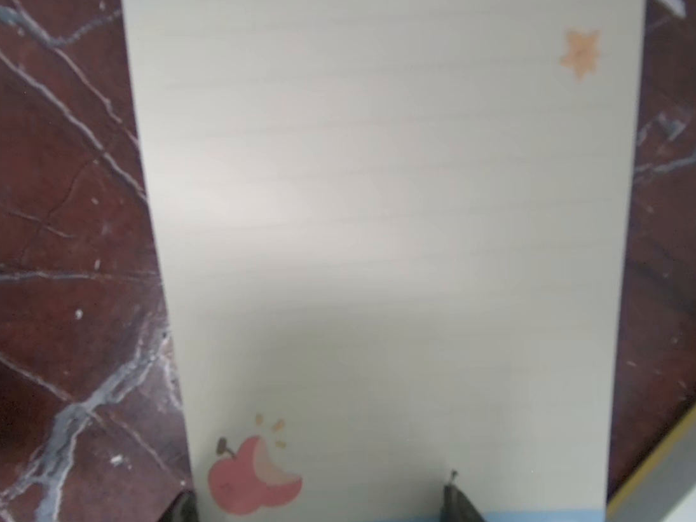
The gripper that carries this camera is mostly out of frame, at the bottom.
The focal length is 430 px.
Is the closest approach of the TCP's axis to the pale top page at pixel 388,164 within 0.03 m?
no
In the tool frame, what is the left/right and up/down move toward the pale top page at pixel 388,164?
1.2 cm to the right, then 6.8 cm up
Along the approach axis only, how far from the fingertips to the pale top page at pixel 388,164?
roughly 1.7 cm
